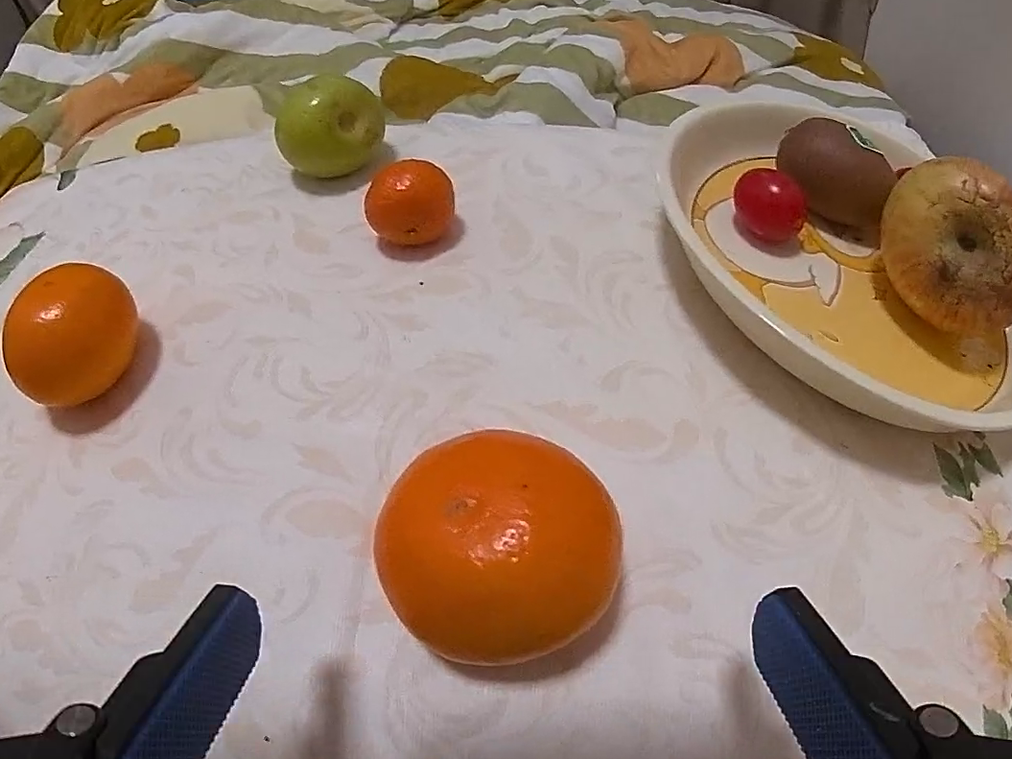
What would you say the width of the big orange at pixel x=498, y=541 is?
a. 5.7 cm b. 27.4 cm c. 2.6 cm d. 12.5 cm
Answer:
a
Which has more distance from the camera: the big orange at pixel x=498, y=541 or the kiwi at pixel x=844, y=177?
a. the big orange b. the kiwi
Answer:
b
